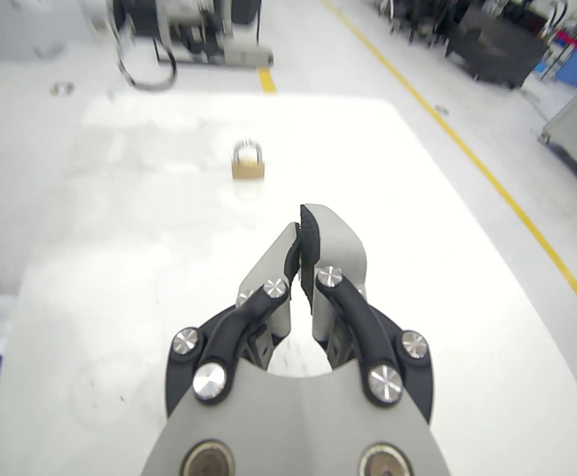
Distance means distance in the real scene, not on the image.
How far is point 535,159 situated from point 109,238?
9.956ft

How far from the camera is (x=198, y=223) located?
290mm

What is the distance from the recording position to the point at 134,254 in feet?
0.846

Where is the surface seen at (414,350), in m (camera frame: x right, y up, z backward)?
(0.036, -0.032, -0.068)

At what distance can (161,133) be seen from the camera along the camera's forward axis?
1.209ft

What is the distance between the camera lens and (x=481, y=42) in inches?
97.59

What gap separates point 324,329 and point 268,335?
0.022 metres

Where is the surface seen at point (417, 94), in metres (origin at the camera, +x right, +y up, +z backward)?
(1.269, 1.407, -2.173)

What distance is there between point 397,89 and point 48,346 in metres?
2.785

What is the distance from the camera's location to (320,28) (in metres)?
2.691

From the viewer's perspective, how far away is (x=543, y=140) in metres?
2.190

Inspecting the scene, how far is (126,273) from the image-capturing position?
24.6 centimetres

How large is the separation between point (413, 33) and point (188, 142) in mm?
4222

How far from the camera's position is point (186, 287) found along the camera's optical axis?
9.74 inches

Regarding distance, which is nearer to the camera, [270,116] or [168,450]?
[168,450]

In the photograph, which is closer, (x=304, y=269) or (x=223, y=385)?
(x=223, y=385)

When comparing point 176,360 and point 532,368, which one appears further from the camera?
point 532,368

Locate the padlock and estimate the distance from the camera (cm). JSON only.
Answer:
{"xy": [248, 162], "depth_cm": 31.8}
